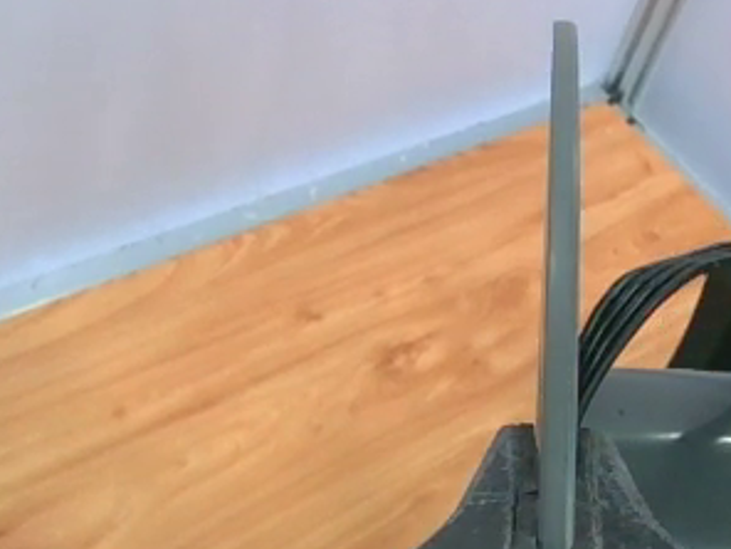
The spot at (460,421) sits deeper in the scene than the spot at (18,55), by 101 millimetres.
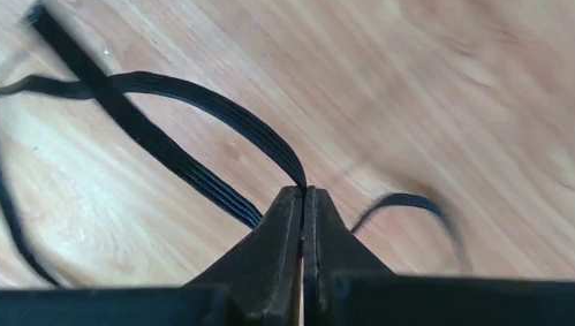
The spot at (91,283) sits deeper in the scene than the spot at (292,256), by 167 millimetres.
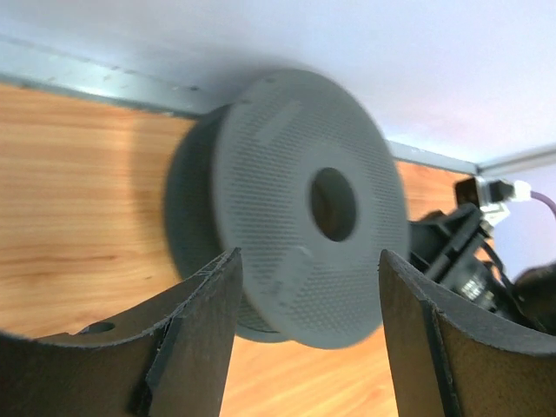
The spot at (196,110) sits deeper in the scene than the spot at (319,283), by 63 millimetres.
